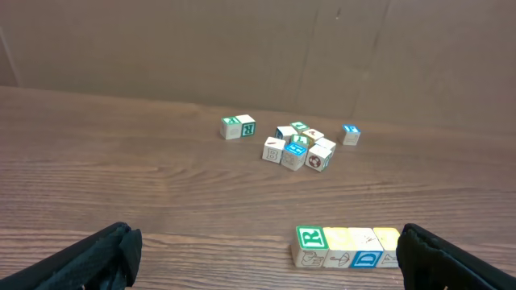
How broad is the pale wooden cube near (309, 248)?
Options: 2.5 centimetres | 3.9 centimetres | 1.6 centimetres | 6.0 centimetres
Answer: 3.9 centimetres
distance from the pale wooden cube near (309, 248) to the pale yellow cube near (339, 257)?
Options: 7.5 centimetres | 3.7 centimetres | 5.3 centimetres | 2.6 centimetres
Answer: 3.7 centimetres
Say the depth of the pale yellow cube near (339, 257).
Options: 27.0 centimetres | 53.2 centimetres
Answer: 27.0 centimetres
